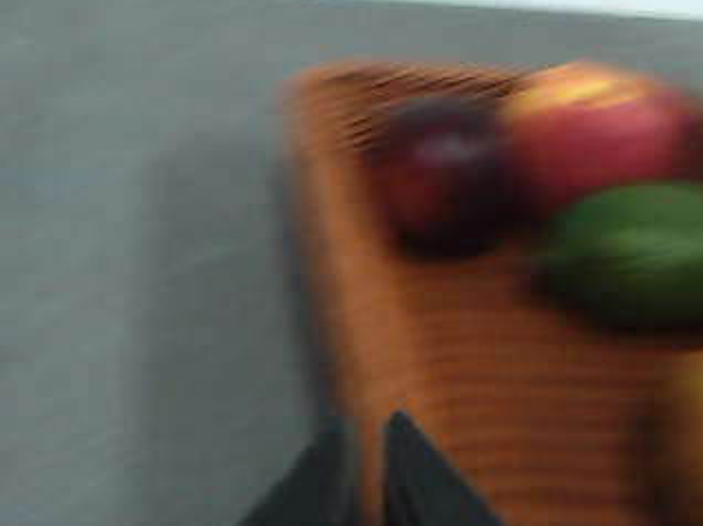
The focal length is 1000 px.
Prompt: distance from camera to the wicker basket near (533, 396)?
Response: The camera is 342 millimetres from the wicker basket near (533, 396).

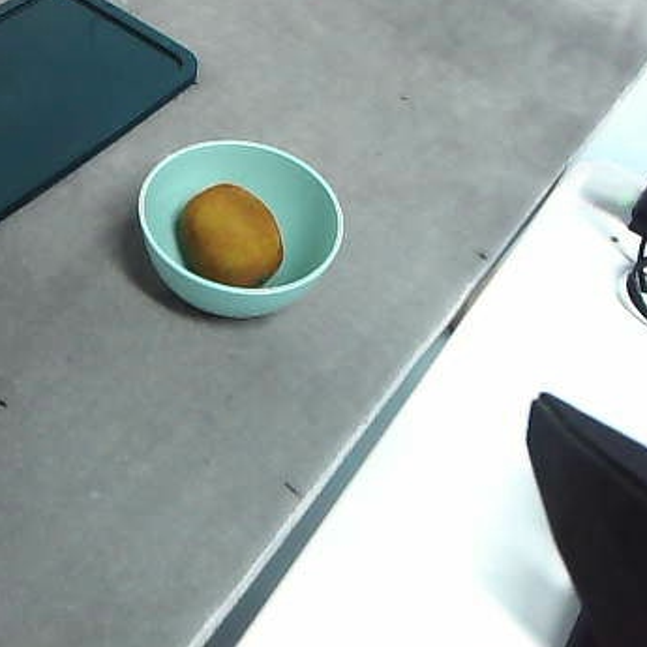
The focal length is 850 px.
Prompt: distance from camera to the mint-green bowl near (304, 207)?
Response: The camera is 529 millimetres from the mint-green bowl near (304, 207).

